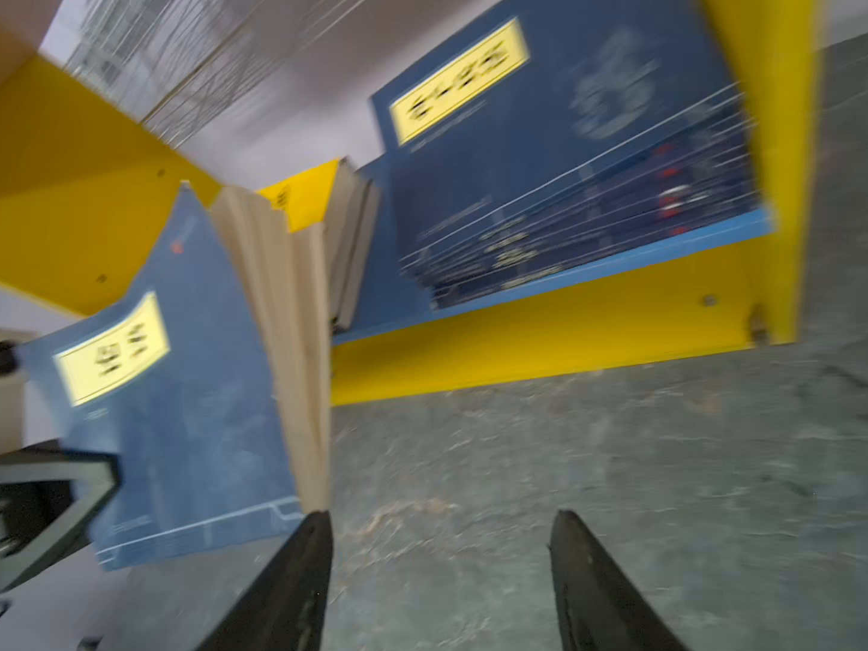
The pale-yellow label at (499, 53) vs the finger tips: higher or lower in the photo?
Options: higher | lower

higher

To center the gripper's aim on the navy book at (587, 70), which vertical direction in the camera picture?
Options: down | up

up

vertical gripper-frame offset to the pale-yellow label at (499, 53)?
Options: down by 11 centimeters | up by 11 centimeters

up by 11 centimeters

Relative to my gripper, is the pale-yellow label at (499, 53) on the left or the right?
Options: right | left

right

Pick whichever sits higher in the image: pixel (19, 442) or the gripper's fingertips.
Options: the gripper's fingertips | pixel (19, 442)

pixel (19, 442)

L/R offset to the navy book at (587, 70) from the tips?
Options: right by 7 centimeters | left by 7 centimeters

right by 7 centimeters

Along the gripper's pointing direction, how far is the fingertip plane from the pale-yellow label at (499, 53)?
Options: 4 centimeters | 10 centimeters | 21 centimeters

21 centimeters

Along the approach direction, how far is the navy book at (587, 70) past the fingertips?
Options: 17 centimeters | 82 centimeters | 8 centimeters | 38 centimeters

17 centimeters

